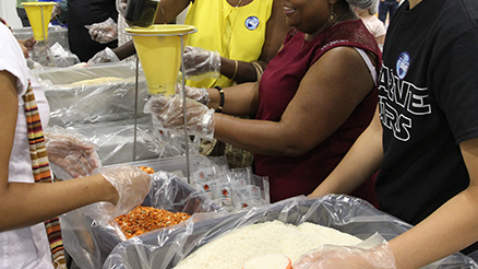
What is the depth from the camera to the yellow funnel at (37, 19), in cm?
337.3
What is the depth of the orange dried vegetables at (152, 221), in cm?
135.0
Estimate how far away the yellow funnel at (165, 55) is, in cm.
140.7
